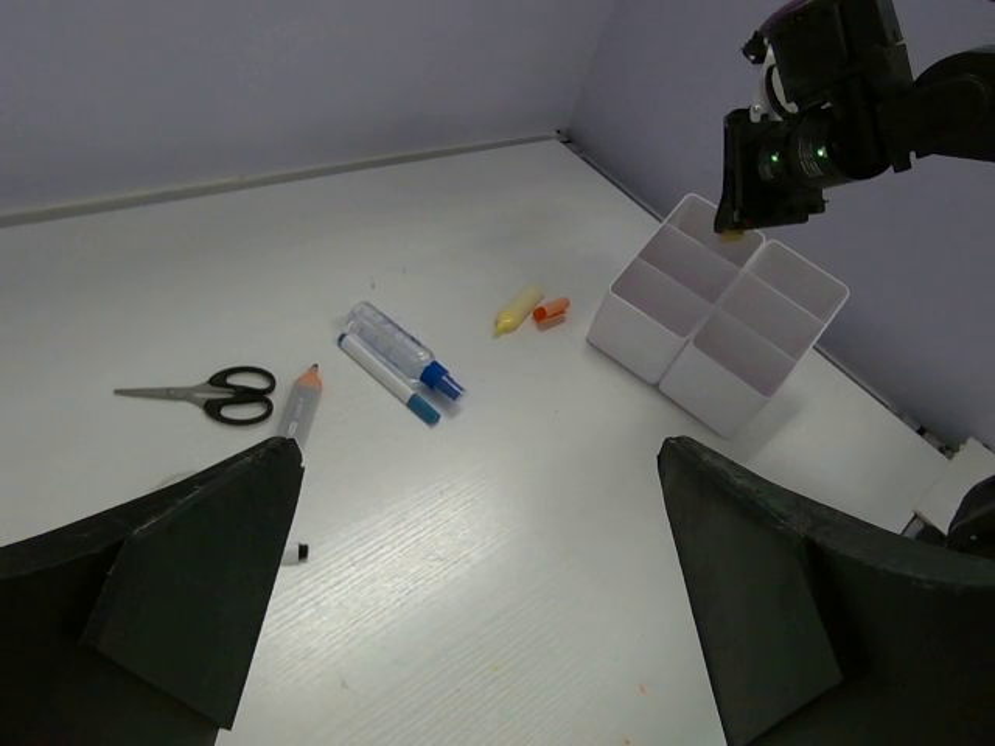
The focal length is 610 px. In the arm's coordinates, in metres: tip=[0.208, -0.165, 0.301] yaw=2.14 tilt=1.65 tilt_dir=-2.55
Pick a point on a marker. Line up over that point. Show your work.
Marker: at (353, 348)
Where the gripper would land: (366, 742)
Error right in the picture ~ -0.059 m
Error up in the picture ~ 0.308 m
Picture right, in the arm's axes = (cos(yaw), sin(yaw)) = (cos(2.14), sin(2.14)) = (-0.539, 0.842)
Picture up, in the arm's axes = (-sin(yaw), cos(yaw)) = (-0.842, -0.539)
Move = error right * picture right + error up * picture up = -0.059 * (-0.539, 0.842) + 0.308 * (-0.842, -0.539) = (-0.228, -0.216) m
New position = tip + move = (0.208, -0.165) + (-0.228, -0.216) = (-0.020, -0.381) m
Length of the move = sqrt((-0.228)**2 + (-0.216)**2) = 0.314 m
Lined up to begin with (within 0.02 m)? 0.314 >= 0.02, so no
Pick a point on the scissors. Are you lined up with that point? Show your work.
Scissors: at (209, 397)
Where the gripper would land: (366, 742)
Error right in the picture ~ -0.160 m
Error up in the picture ~ 0.229 m
Picture right, in the arm's axes = (cos(yaw), sin(yaw)) = (cos(2.14), sin(2.14)) = (-0.539, 0.842)
Picture up, in the arm's axes = (-sin(yaw), cos(yaw)) = (-0.842, -0.539)
Move = error right * picture right + error up * picture up = -0.160 * (-0.539, 0.842) + 0.229 * (-0.842, -0.539) = (-0.107, -0.258) m
New position = tip + move = (0.208, -0.165) + (-0.107, -0.258) = (0.101, -0.423) m
Length of the move = sqrt((-0.107)**2 + (-0.258)**2) = 0.279 m
Lined up (within 0.02 m)? 0.279 >= 0.02, so no
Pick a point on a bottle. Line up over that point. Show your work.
Bottle: at (367, 322)
Where the gripper would land: (366, 742)
Error right in the picture ~ -0.052 m
Error up in the picture ~ 0.327 m
Picture right, in the arm's axes = (cos(yaw), sin(yaw)) = (cos(2.14), sin(2.14)) = (-0.539, 0.842)
Picture up, in the arm's axes = (-sin(yaw), cos(yaw)) = (-0.842, -0.539)
Move = error right * picture right + error up * picture up = -0.052 * (-0.539, 0.842) + 0.327 * (-0.842, -0.539) = (-0.247, -0.220) m
New position = tip + move = (0.208, -0.165) + (-0.247, -0.220) = (-0.039, -0.385) m
Length of the move = sqrt((-0.247)**2 + (-0.220)**2) = 0.331 m
Lined up to begin with (within 0.02 m)? 0.331 >= 0.02, so no
